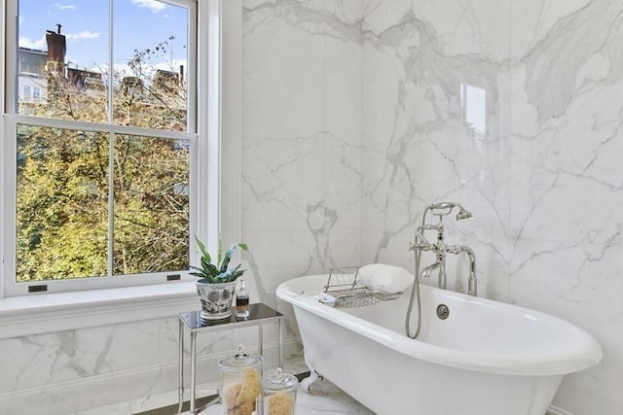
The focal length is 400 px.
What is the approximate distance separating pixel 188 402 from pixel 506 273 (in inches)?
66.8

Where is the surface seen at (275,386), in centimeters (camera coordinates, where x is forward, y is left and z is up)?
(147, 13, -65)

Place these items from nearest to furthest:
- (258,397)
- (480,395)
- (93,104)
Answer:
(480,395)
(258,397)
(93,104)

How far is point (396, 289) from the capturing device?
6.69ft

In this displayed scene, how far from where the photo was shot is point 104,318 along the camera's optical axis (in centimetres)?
196

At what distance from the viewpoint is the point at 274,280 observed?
2486 mm

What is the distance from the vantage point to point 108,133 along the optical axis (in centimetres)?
218

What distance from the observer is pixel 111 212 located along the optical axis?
7.16 ft

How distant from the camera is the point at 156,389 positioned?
2111 mm

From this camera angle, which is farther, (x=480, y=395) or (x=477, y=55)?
(x=477, y=55)

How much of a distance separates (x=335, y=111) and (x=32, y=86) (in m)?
1.71

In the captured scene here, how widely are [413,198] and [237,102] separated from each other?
1191 mm

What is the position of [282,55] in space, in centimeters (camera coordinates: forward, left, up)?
(253, 18, 95)

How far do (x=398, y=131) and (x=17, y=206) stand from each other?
2.13 metres

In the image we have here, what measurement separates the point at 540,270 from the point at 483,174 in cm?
53

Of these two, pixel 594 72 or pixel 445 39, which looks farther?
pixel 445 39

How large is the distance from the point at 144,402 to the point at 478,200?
197 cm

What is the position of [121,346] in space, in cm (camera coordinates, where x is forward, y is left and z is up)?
(202, 96, -70)

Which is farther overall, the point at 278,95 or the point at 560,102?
the point at 278,95

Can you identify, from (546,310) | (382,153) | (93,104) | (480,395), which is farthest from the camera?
(382,153)

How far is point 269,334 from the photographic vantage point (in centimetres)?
246

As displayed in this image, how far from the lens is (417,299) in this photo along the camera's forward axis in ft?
6.79

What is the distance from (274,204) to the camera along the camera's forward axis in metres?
2.48
